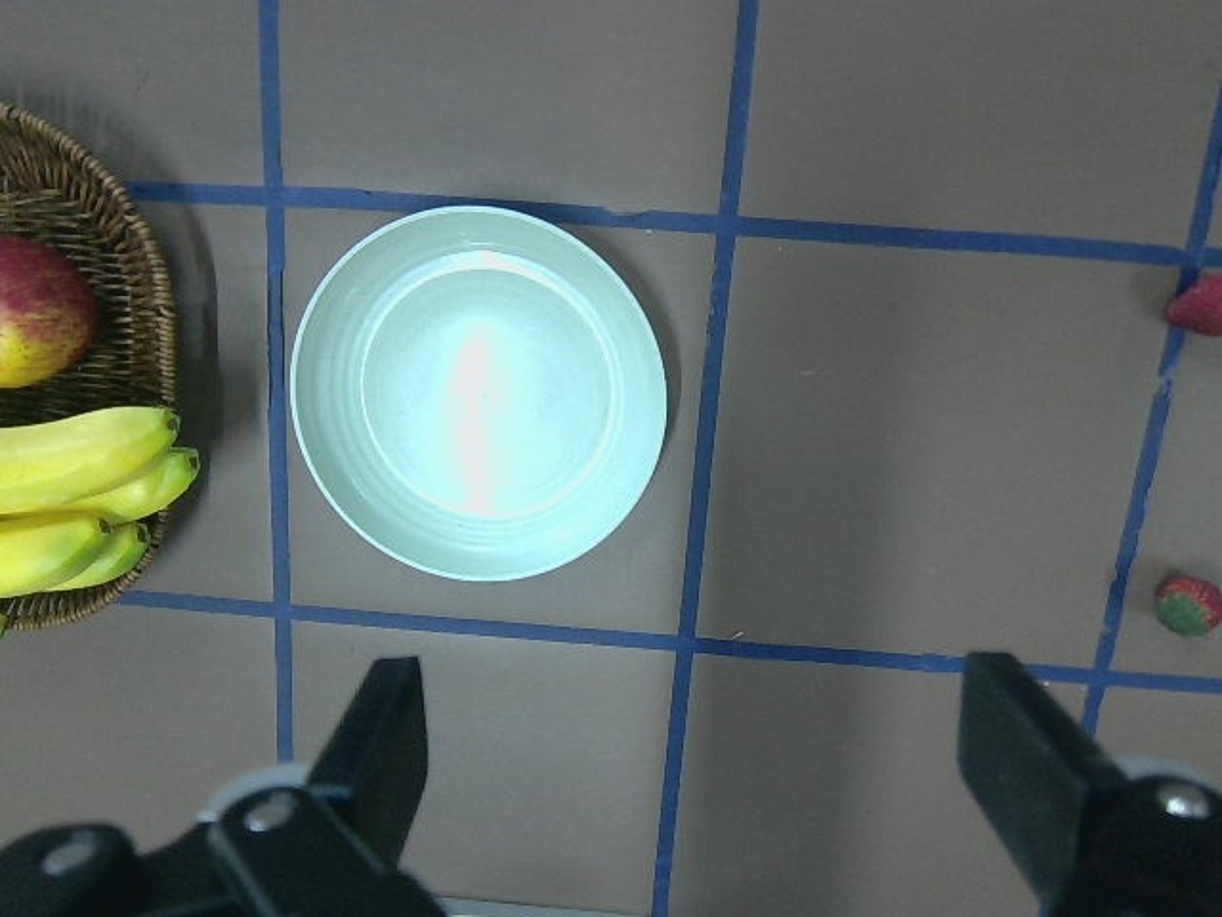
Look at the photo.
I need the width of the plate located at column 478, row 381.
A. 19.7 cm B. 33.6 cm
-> A
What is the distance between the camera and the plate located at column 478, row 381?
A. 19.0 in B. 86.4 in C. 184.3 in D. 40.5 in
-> A
